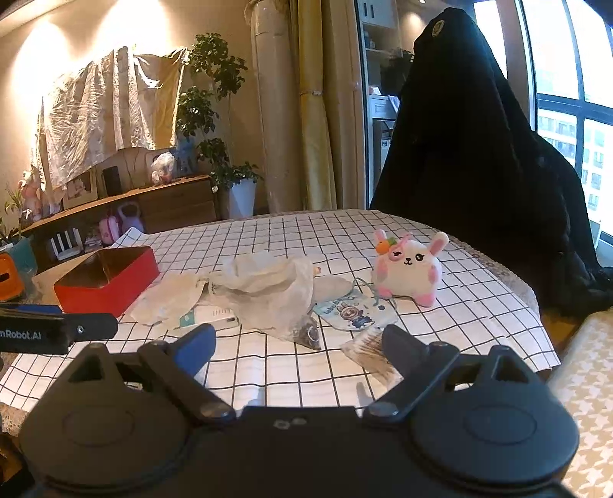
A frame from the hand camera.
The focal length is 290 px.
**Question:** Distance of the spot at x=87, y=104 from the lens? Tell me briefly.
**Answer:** About 136.4 centimetres from the camera.

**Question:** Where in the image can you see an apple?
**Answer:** I can't see the apple here.

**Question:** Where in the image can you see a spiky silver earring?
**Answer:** There isn't a spiky silver earring in this view.

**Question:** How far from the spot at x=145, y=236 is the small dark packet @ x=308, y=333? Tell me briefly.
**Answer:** Close to 68.8 centimetres.

